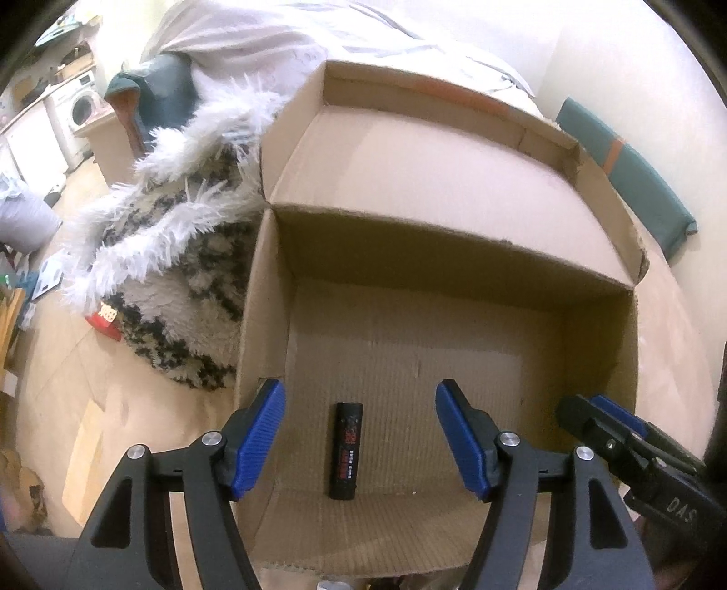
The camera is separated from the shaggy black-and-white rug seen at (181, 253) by 16.5 centimetres.
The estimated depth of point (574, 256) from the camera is 14.7 centimetres.
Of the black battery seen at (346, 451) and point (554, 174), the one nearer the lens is the black battery seen at (346, 451).
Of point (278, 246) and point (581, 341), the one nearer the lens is point (278, 246).
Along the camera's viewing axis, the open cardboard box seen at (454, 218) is 13.8 centimetres out.
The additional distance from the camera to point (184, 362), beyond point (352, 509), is 3.3 centimetres.
